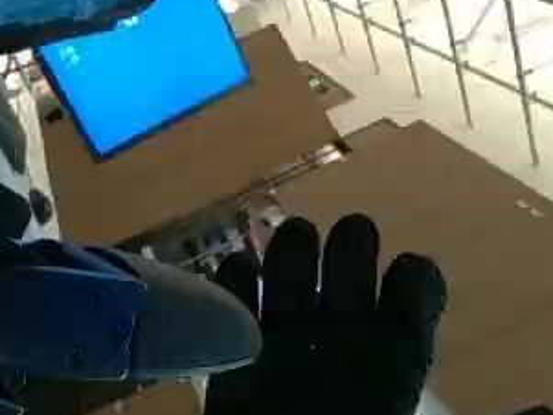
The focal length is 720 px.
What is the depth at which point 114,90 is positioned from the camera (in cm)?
130.3

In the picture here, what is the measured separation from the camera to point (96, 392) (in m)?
2.794

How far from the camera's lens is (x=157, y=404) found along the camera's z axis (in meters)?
2.676

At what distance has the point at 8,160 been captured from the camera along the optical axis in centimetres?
120.4

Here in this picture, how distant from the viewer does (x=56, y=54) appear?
1240 millimetres

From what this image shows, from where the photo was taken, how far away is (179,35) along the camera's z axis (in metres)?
1.329

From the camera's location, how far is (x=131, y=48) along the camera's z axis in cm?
129.6
